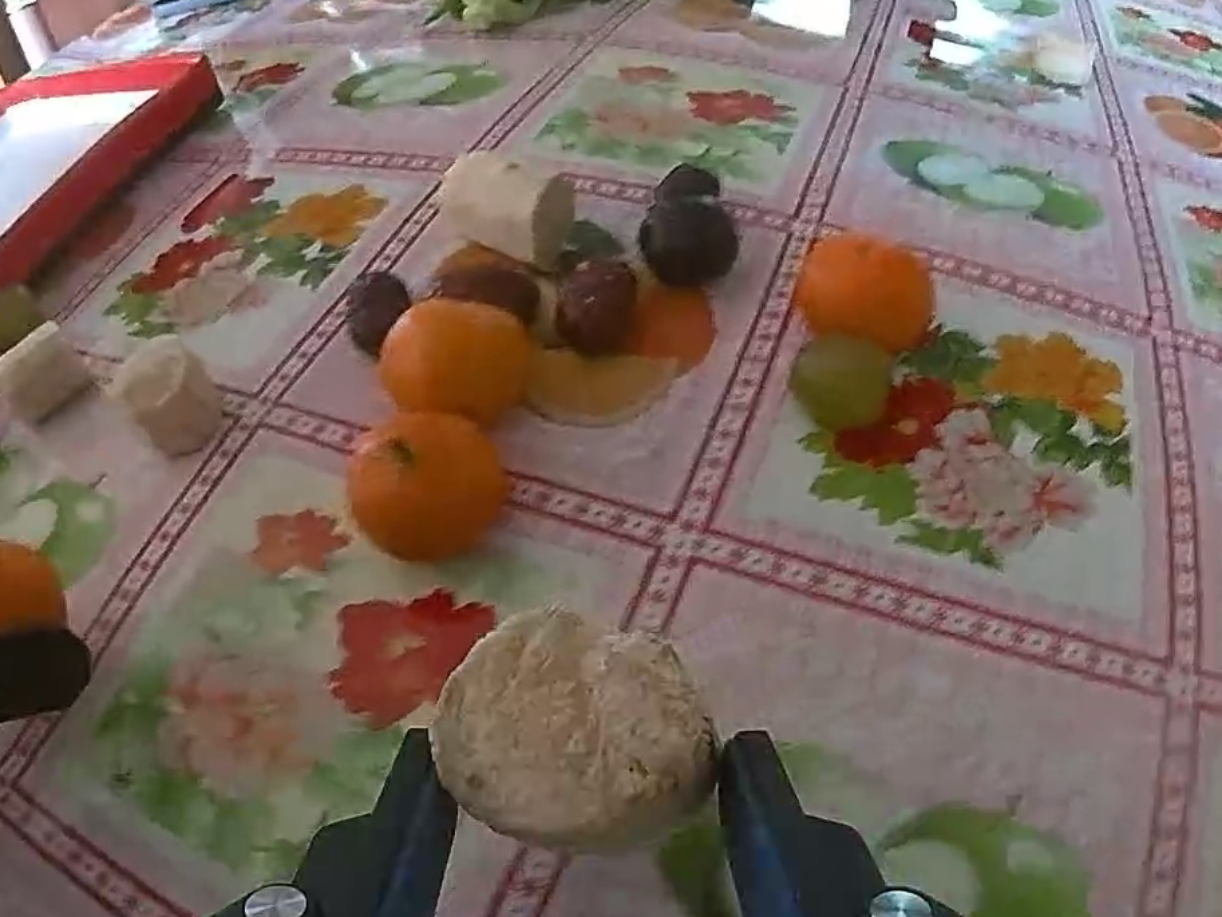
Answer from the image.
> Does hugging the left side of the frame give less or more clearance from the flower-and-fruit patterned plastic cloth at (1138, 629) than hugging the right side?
more
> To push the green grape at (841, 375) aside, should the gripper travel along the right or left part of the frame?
right
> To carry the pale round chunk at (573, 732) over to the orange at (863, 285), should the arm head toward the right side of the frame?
yes
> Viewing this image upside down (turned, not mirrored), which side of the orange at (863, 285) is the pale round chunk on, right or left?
right
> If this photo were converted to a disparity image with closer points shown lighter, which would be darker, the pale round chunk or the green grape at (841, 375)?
the green grape
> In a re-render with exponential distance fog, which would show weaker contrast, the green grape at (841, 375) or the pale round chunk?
the green grape
